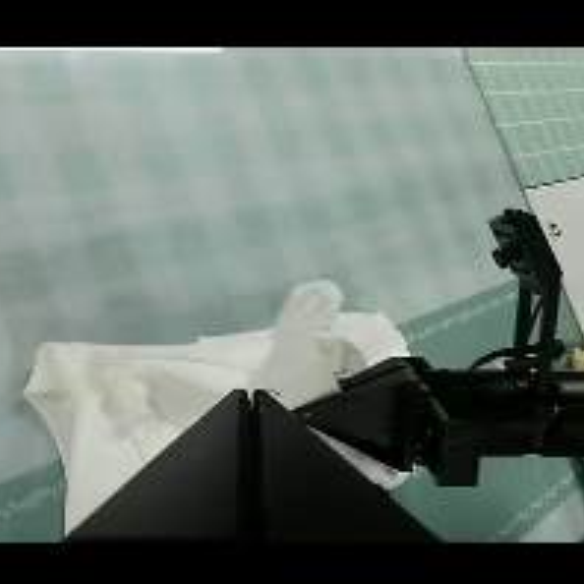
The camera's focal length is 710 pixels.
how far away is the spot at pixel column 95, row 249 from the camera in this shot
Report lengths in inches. about 21.7 inches
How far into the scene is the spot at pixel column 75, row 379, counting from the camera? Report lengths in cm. about 50.8 centimetres
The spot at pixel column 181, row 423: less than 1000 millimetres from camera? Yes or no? yes
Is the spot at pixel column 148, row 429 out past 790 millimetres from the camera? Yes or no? no
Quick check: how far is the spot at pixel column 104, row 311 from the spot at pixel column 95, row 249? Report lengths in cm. about 5.1 centimetres
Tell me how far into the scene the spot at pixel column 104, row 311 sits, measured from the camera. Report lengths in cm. about 53.9 centimetres
